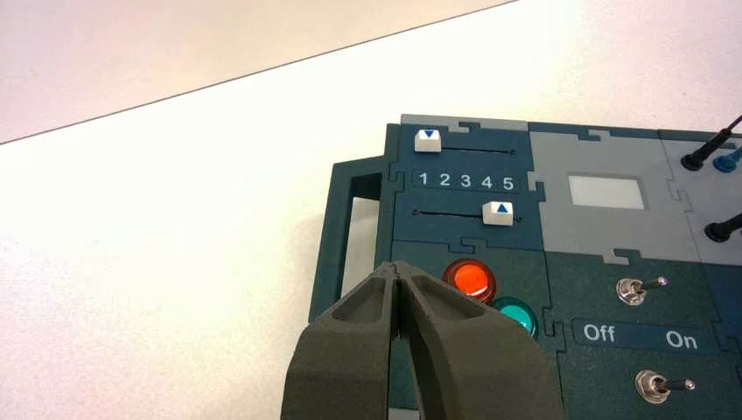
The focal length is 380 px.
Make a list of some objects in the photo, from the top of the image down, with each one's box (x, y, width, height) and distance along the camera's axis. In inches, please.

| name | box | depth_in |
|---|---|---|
| dark green control panel | [310, 116, 432, 304] | 9.9 |
| blue plug | [713, 148, 29, 24] | 10.7 |

